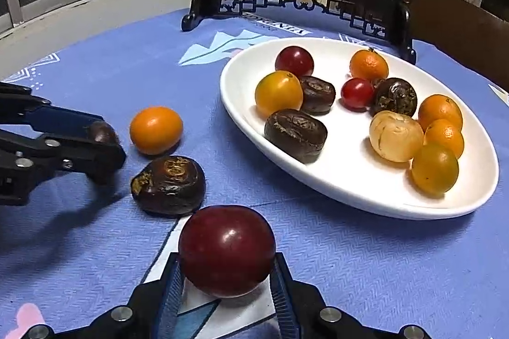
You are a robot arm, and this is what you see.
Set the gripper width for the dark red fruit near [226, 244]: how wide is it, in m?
0.038 m
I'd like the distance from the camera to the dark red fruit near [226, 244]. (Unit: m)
0.102 m
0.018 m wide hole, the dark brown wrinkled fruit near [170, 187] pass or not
no
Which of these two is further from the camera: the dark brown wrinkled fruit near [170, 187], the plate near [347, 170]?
the plate
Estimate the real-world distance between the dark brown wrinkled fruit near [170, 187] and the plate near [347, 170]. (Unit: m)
0.119 m
